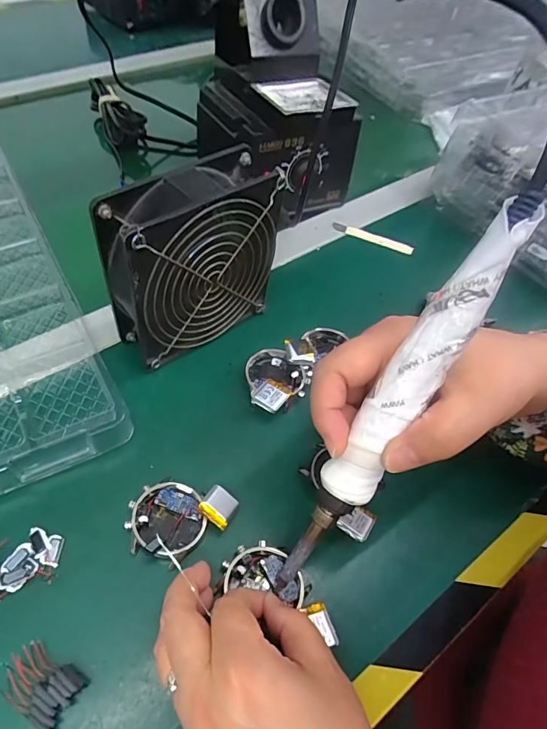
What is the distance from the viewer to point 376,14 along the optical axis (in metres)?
0.812

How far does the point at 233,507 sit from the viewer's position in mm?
252

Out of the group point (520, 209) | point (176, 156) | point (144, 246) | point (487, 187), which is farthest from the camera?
point (176, 156)

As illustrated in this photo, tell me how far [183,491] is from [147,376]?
0.103m

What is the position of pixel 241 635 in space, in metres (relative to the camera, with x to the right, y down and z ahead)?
(-0.014, 0.118, 0.162)

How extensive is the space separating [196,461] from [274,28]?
1.255 ft

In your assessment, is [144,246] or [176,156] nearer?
[144,246]

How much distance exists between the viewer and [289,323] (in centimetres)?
39.2

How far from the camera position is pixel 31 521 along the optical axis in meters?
0.231

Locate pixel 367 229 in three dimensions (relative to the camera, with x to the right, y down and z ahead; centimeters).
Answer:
(9.3, -13.4, 47.9)

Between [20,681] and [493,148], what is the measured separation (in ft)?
1.919

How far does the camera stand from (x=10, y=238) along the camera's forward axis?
0.403m

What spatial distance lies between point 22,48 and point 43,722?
1.003 m

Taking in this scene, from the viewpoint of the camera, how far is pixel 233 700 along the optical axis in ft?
0.467

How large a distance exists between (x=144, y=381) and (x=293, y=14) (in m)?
0.346

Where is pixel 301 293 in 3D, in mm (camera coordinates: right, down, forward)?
(22, -61, 415)

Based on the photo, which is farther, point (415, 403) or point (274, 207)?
point (274, 207)

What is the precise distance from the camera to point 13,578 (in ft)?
0.675

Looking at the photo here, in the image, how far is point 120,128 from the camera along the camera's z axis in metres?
0.521

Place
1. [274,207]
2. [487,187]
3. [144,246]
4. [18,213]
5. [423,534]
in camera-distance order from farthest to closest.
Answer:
1. [487,187]
2. [18,213]
3. [274,207]
4. [423,534]
5. [144,246]

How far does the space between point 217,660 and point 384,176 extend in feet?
2.271

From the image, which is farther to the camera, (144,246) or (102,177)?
(102,177)

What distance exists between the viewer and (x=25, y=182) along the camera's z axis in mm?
591
